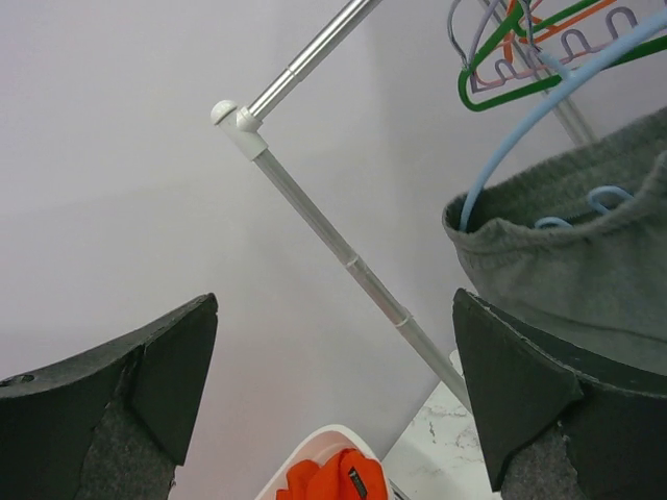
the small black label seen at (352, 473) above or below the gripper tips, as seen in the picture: below
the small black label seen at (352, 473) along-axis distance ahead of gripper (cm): 2.6
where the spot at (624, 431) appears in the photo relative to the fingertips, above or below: below
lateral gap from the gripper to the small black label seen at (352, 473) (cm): right by 1.8
